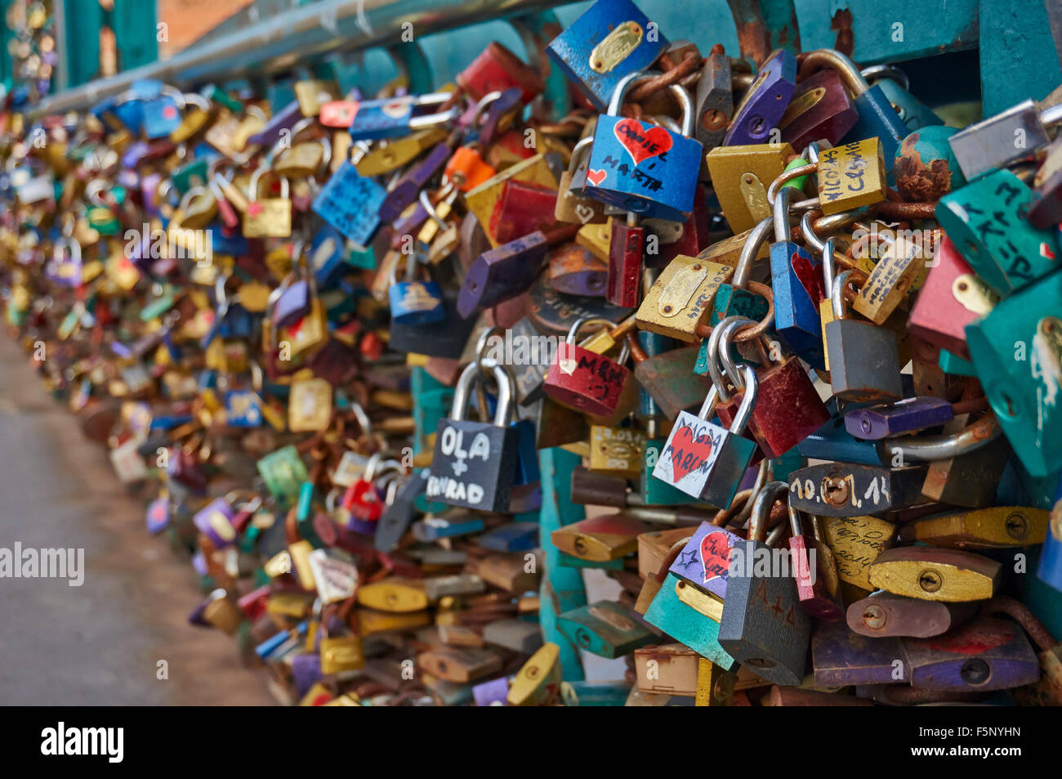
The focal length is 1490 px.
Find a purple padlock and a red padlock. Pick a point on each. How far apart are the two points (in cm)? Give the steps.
Purple padlock: at (898, 418), depth ≈ 58.0 cm
Red padlock: at (775, 397), depth ≈ 60.8 cm
Difference in the image plane ≈ 4.4 cm
Depth difference = 60.8 - 58.0 = 2.8 cm
Straight-line distance = √(difference in the image plane² + depth difference²) = √(4.4² + 2.8²) = 5.2 cm
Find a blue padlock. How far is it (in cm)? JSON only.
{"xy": [796, 289], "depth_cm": 60.3}
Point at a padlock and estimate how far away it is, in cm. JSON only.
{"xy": [764, 602], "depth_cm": 60.5}
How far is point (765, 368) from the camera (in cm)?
62.3
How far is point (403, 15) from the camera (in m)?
0.93
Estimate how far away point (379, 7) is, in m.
0.95
